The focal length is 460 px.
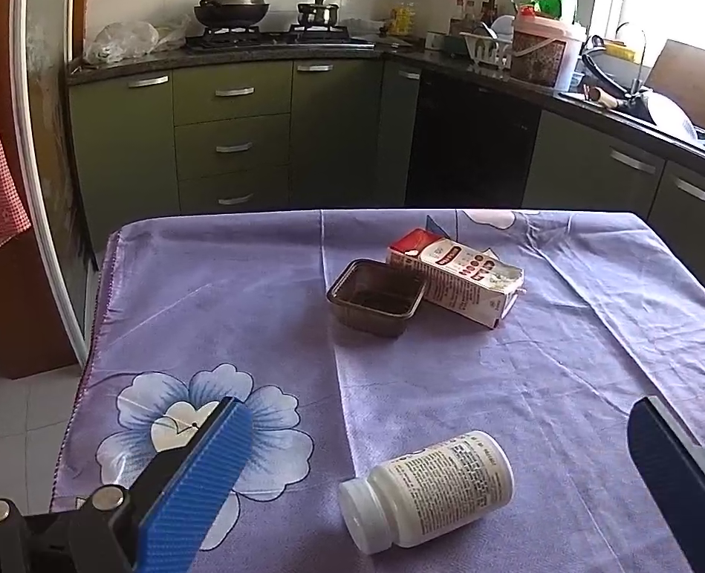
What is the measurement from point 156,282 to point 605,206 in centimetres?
101.1

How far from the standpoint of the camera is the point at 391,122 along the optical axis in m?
1.80

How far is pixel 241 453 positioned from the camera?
11.1cm

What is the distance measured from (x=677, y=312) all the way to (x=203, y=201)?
168.3 cm

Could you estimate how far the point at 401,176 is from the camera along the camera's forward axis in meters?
1.82

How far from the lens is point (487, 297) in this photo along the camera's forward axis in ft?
1.18

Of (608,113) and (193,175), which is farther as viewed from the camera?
(193,175)

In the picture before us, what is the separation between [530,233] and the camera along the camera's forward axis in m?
0.49

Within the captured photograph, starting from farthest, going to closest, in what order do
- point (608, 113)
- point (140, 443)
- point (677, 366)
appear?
point (608, 113) > point (677, 366) > point (140, 443)

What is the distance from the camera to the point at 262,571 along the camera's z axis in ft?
0.65

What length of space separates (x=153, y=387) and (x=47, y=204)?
3.622ft

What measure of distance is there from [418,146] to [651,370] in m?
1.47

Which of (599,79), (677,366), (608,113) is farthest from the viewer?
(599,79)

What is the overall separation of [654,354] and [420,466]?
265 millimetres

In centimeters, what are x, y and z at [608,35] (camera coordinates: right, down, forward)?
(93.5, -97.6, 135.6)

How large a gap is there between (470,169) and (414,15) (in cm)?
123.3

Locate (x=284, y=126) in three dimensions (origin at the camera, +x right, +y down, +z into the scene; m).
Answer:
(-0.286, -0.621, 1.721)

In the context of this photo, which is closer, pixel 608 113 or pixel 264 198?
pixel 608 113

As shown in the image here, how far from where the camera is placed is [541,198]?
1.18 metres

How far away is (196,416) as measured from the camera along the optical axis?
28.1 cm

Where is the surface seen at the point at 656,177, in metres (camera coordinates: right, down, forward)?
(0.665, -0.245, 0.832)

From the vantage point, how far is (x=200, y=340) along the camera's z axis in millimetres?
344

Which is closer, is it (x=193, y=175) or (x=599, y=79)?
(x=599, y=79)
